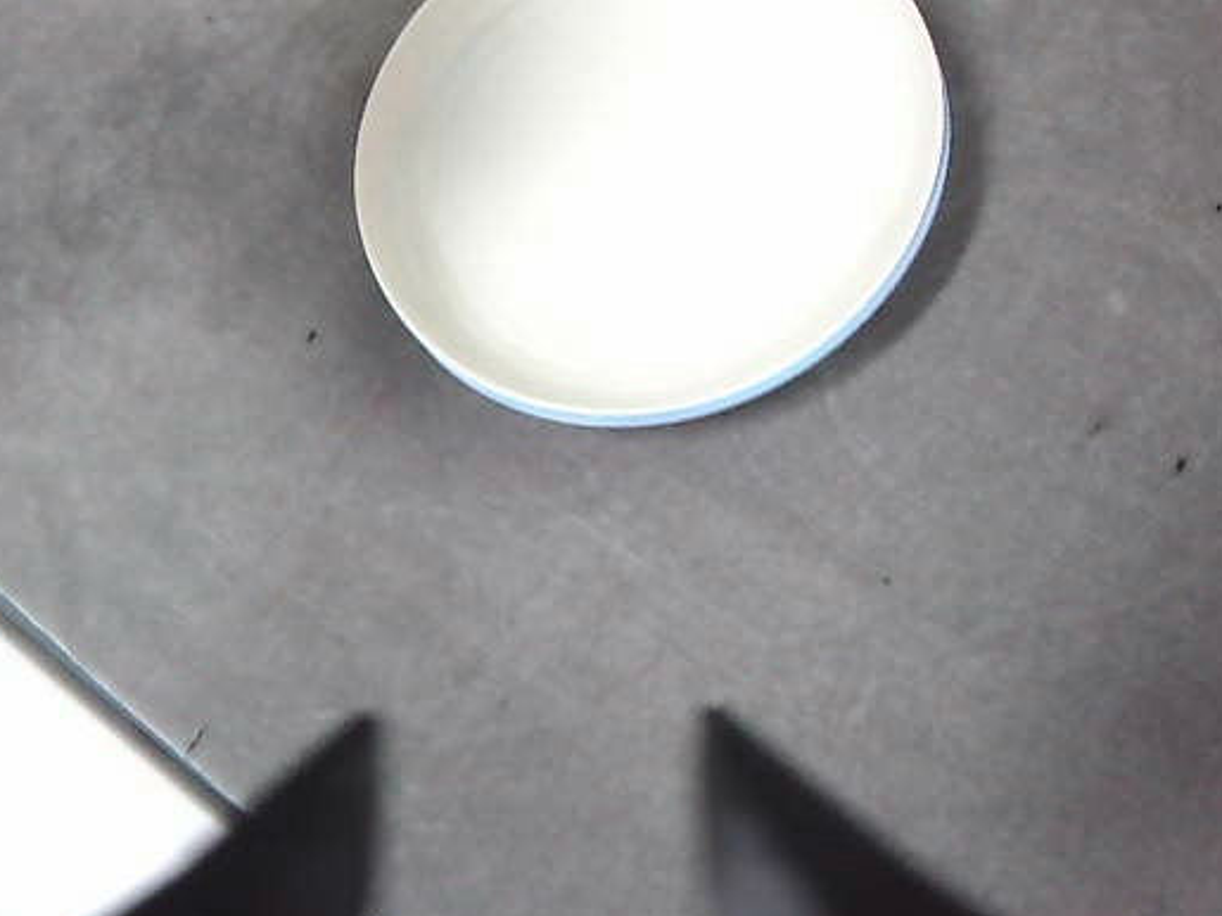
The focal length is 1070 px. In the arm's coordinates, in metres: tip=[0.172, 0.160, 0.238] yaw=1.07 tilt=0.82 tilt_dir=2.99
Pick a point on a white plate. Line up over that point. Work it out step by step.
White plate: pixel (653, 141)
Where the gripper would land: (783, 860)
Offset right in the picture ~ -0.025 m
Offset up in the picture ~ 0.252 m
Picture right, in the arm's axes = (cos(yaw), sin(yaw)) = (cos(1.07), sin(1.07)) = (0.480, 0.877)
Picture up, in the arm's axes = (-sin(yaw), cos(yaw)) = (-0.877, 0.480)
Move = offset right * picture right + offset up * picture up = -0.025 * (0.480, 0.877) + 0.252 * (-0.877, 0.480) = (-0.233, 0.099) m
Target = tip + move = (0.172, 0.160) + (-0.233, 0.099) = (-0.061, 0.259) m
Distance to move = sqrt((-0.233)**2 + 0.099**2) = 0.253 m
Lined up before the move (within 0.02 m)? 0.253 >= 0.02, so no
